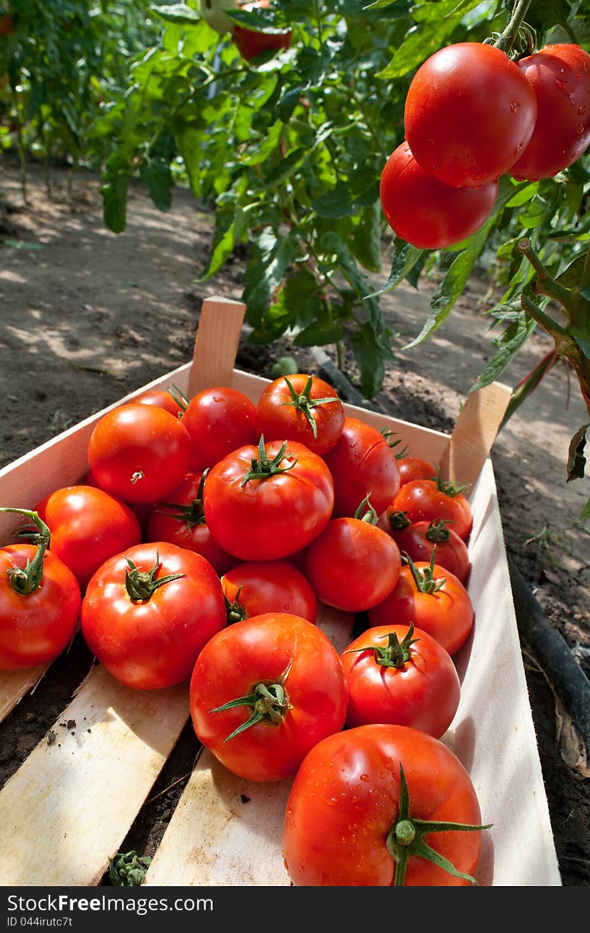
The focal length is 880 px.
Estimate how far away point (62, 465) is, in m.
0.58
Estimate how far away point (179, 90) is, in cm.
87.9
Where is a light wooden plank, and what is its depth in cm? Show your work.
Position in the image: (475, 433)
Edges: (453, 480), (499, 383)
Size in the image = sqrt((499 - 453)^2 + (480 - 383)^2) = 107 px
Actual size: about 8.4 cm
Depth = focal length * actual size / size in the image = 880 * 8.4 / 107 = 69.1 cm
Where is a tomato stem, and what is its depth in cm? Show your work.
Position in the image: (414, 838)
Edges: (399, 762), (471, 883)
Size in the image = sqrt((471 - 399)^2 + (883 - 762)^2) = 141 px
Actual size: about 5.7 cm
Depth = focal length * actual size / size in the image = 880 * 5.7 / 141 = 35.6 cm
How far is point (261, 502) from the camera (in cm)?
48.7
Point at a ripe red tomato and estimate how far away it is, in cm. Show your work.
Position in the image: (380, 812)
Edges: (285, 821), (477, 801)
Size in the image = sqrt((477 - 285)^2 + (821 - 801)^2) = 193 px
Actual size: about 8.2 cm
Depth = focal length * actual size / size in the image = 880 * 8.2 / 193 = 37.4 cm
